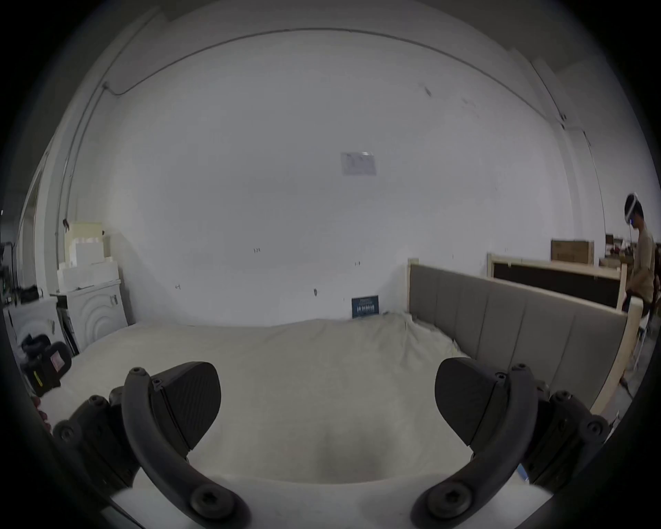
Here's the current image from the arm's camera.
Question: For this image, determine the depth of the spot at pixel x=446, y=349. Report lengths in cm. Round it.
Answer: 64cm

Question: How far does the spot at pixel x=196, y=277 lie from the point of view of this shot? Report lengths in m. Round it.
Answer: 1.11m

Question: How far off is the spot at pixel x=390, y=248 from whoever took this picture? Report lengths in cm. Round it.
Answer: 121cm

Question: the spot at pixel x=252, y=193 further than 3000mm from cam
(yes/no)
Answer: no

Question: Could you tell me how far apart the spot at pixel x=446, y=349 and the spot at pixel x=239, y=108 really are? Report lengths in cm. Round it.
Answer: 187cm

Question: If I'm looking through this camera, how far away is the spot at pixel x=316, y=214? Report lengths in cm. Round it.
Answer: 115cm

